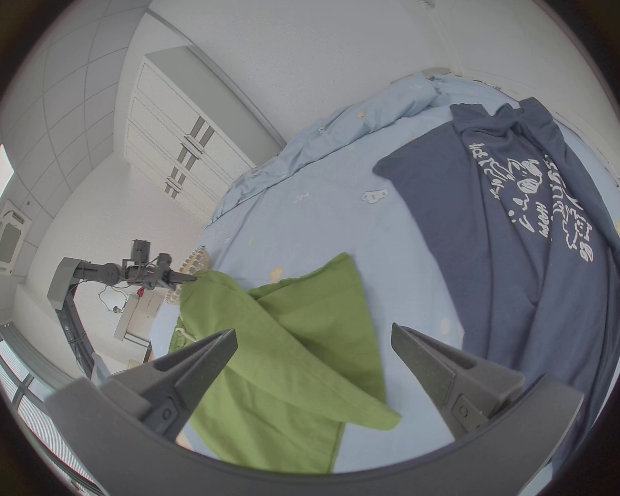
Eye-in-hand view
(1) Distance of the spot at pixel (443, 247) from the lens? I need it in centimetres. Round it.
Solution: 16 cm.
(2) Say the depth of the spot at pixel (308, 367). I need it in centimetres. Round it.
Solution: 14 cm.
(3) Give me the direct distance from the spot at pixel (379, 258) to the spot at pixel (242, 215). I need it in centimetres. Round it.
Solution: 67 cm.
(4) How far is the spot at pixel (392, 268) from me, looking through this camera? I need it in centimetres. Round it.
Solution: 19 cm.
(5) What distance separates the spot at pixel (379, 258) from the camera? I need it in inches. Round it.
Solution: 8 in.
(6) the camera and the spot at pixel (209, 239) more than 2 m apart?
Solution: No.
